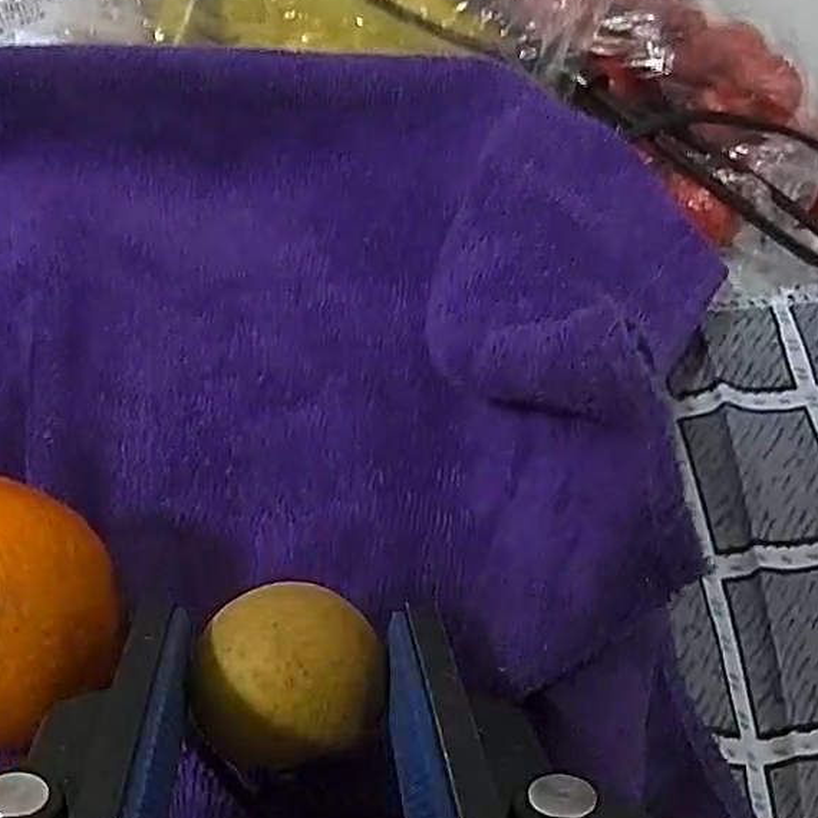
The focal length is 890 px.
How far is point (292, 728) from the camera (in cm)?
11.7
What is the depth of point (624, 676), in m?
0.108
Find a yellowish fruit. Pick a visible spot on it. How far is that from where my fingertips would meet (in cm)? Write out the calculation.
Where the fingertips would meet: pixel (295, 649), depth ≈ 12.9 cm
Yellowish fruit: pixel (290, 660), depth ≈ 11.8 cm
Forward = object depth - fingertip depth = 11.8 - 12.9 = -1.1 cm
Right of the fingertips ≈ -0.1 cm
Down from the fingertips ≈ -0.1 cm
Distance = √(forward² + right² + down²) = √((-1.1)² + (-0.1)² + (-0.1)²) = 1.1 cm
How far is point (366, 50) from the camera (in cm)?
22.9
